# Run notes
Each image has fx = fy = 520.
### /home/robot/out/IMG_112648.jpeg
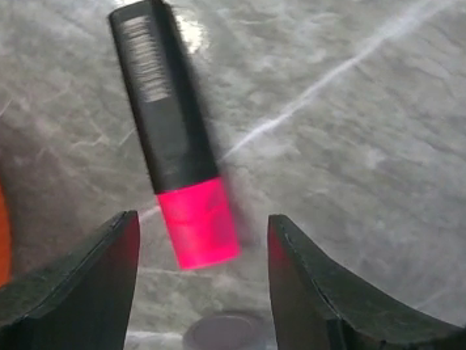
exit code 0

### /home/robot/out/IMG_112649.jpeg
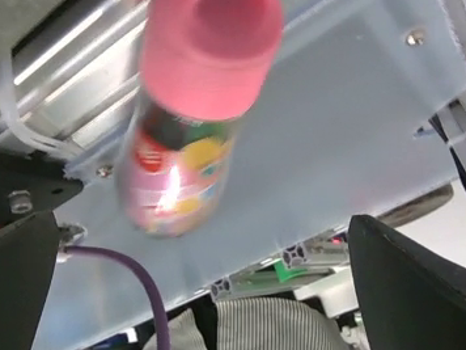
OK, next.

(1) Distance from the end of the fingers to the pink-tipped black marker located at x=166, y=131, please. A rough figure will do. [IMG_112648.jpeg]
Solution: 58 mm.
